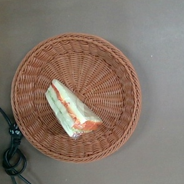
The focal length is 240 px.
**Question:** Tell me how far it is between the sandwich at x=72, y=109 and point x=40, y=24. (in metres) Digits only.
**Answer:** 0.23

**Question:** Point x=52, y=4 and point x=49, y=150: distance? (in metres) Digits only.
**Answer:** 0.34

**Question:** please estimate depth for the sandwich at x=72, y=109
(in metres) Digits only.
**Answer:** 0.50

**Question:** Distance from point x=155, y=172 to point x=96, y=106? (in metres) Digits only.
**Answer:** 0.23

